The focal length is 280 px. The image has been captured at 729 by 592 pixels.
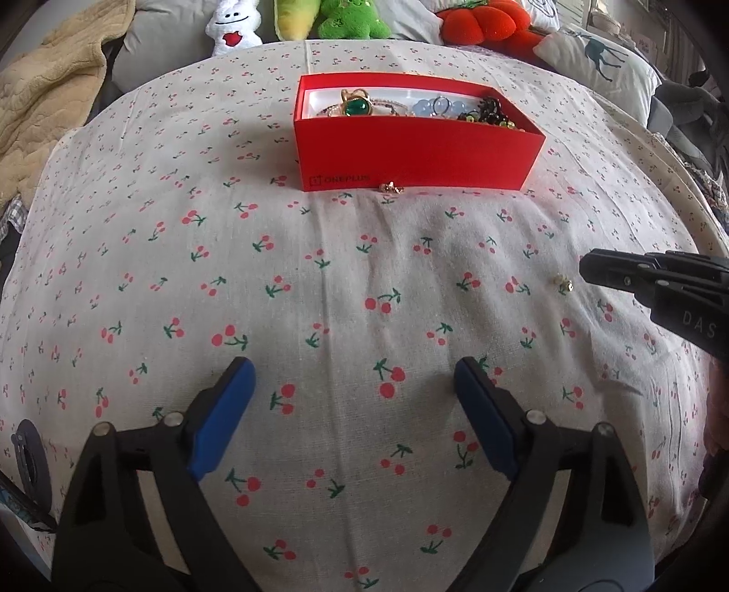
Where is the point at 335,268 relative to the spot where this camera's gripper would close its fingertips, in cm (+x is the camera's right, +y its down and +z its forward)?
(-0.9, -4.4, 1.2)

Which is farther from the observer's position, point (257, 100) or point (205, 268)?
point (257, 100)

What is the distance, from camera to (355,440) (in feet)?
0.321

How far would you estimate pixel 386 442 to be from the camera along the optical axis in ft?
0.319

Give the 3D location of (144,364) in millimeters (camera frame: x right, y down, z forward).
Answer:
(-107, 40, 111)

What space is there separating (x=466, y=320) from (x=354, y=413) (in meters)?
0.070

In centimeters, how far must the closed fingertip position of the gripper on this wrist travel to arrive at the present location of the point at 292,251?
6.5

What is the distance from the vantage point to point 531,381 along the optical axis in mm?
108

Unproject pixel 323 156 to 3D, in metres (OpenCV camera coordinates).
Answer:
(-0.018, -0.081, 0.162)

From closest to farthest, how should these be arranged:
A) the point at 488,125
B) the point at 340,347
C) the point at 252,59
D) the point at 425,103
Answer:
the point at 340,347 < the point at 488,125 < the point at 425,103 < the point at 252,59

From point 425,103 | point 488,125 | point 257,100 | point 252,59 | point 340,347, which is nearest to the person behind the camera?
point 340,347

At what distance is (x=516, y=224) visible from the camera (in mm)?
163

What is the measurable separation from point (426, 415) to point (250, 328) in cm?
8.8

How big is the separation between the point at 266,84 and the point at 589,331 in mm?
423

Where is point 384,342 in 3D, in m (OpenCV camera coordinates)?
(0.014, 0.025, 0.123)

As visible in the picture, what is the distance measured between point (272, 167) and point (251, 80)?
227 mm

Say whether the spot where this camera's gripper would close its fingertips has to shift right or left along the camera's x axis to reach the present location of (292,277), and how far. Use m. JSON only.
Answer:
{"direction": "left", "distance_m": 0.030}

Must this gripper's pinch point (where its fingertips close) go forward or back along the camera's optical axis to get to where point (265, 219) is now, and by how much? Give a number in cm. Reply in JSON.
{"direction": "forward", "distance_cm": 2.8}

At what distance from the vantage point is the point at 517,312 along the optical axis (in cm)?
13.0

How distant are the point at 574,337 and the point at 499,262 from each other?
6.4 centimetres

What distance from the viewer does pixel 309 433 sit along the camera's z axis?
99 millimetres

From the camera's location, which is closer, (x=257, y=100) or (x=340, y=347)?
(x=340, y=347)

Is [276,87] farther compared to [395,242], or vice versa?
[276,87]

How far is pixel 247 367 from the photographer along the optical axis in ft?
0.339

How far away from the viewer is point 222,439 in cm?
7.4

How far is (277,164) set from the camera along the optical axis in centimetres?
19.3
